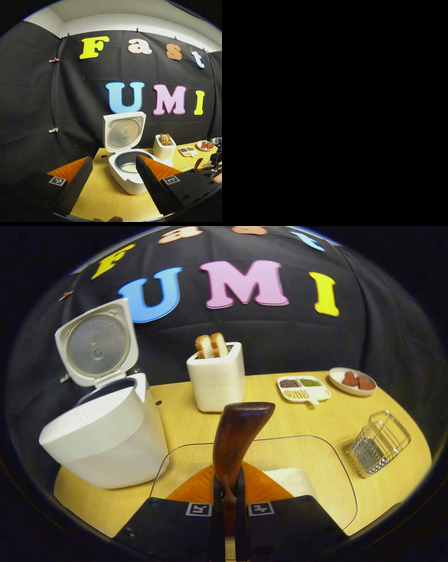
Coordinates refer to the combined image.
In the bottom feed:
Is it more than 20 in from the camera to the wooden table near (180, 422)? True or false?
False
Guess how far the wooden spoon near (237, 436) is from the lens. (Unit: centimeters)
The camera is 8 cm from the wooden spoon near (237, 436).
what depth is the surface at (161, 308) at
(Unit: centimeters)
That's 51 cm.
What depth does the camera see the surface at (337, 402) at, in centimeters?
That's 34 cm.
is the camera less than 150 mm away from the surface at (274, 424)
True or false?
False
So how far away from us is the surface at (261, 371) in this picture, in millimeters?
Close to 657 mm.
